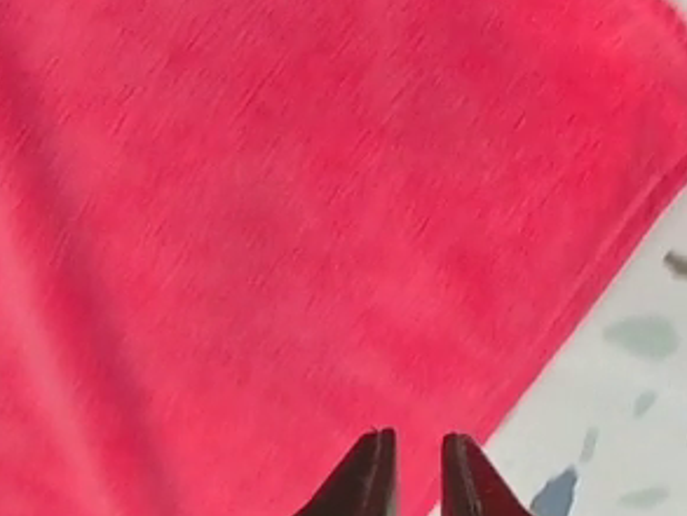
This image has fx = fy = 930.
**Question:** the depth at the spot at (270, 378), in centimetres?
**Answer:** 24.2 centimetres

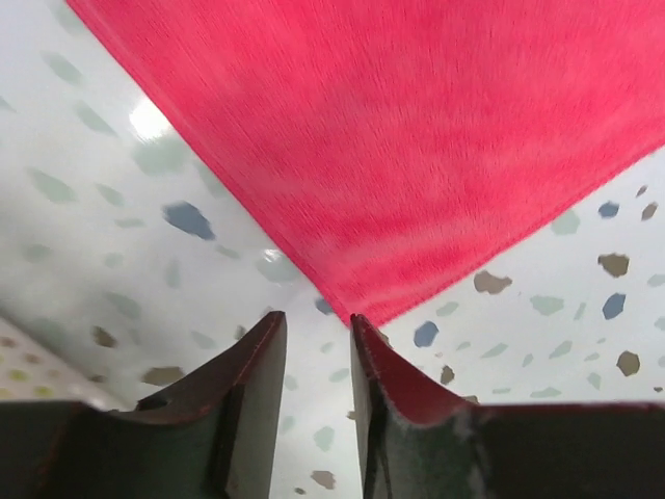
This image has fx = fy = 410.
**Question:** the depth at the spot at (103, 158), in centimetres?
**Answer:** 15.3 centimetres

